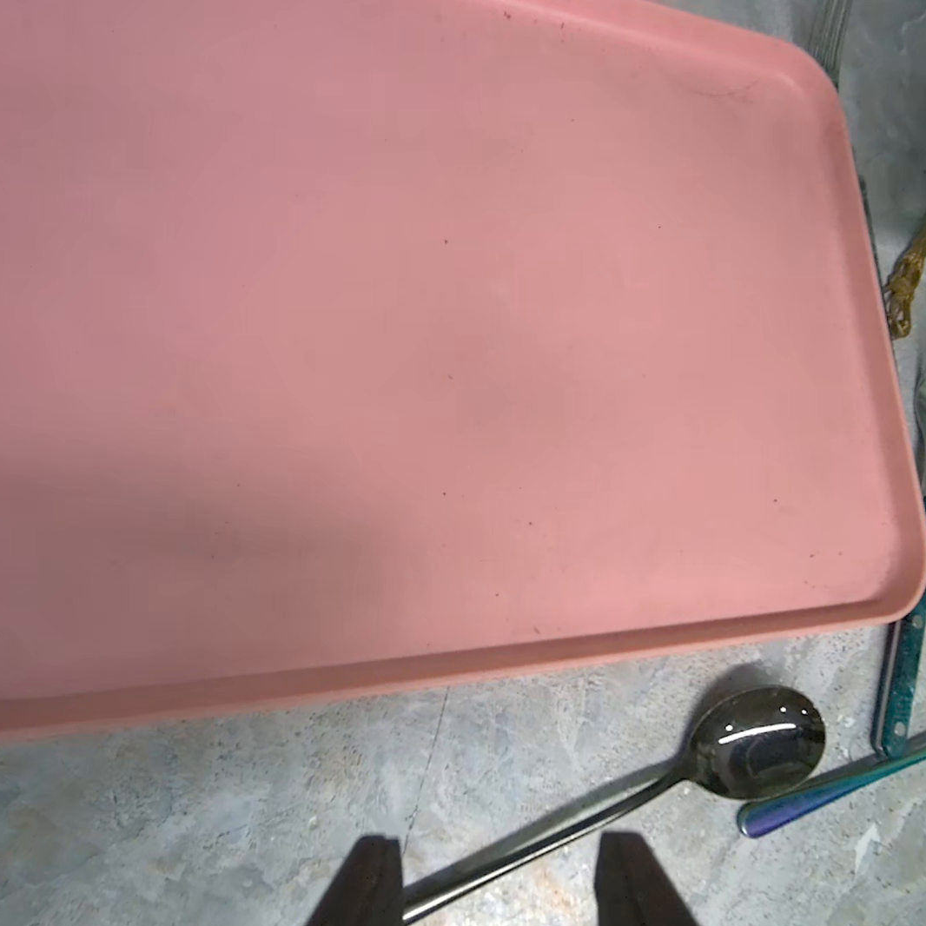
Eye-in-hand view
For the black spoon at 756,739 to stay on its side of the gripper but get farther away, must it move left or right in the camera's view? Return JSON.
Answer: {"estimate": "right"}
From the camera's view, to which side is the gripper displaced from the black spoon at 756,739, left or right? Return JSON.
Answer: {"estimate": "left"}
